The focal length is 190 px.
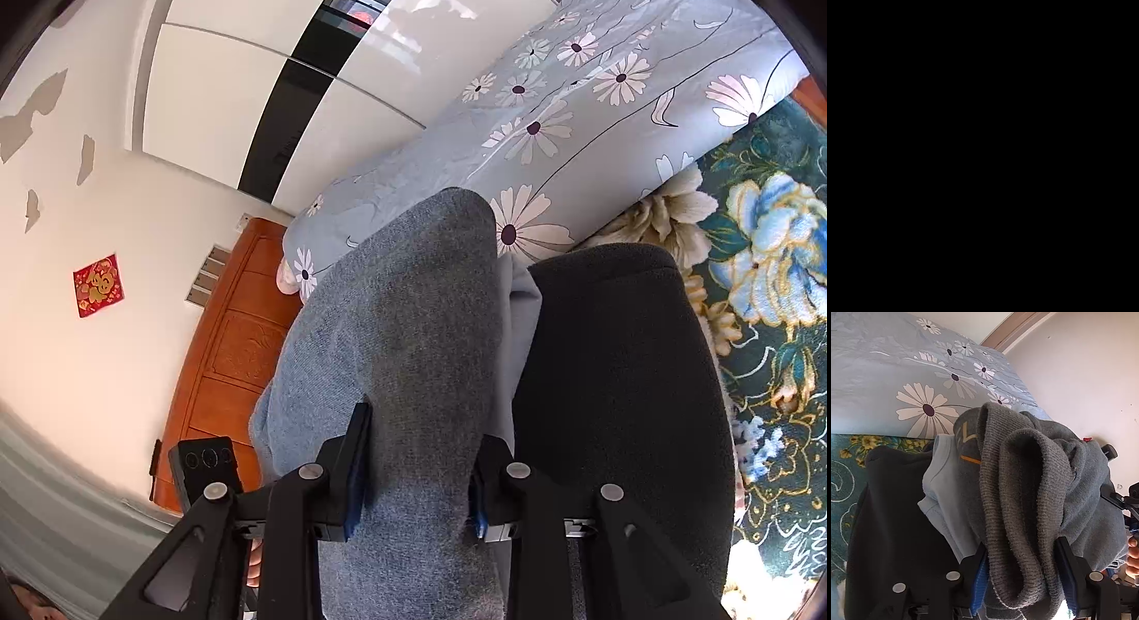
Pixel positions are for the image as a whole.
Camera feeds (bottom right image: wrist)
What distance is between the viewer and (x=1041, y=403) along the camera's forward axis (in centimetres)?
241.2

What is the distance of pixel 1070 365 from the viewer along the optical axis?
207.0 cm

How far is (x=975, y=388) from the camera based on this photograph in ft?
2.47

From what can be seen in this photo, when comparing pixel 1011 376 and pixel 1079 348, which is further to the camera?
pixel 1079 348

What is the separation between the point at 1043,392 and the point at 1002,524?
265.6 centimetres

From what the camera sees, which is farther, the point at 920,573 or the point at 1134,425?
the point at 1134,425

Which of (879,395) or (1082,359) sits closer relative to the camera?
(879,395)

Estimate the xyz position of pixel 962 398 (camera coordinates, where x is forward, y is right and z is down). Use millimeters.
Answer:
(648, -92, -248)

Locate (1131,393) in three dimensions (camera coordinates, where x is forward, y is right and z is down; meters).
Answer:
(1.426, 1.489, -0.864)

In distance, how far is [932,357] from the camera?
705 mm

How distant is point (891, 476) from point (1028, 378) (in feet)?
9.52

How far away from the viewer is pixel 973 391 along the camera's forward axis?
727 mm

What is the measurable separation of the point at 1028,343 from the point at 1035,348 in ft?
0.91

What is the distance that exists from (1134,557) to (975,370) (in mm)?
1026

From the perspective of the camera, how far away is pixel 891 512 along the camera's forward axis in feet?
0.58

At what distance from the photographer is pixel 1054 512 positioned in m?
0.10

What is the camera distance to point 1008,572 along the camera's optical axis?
0.303 feet
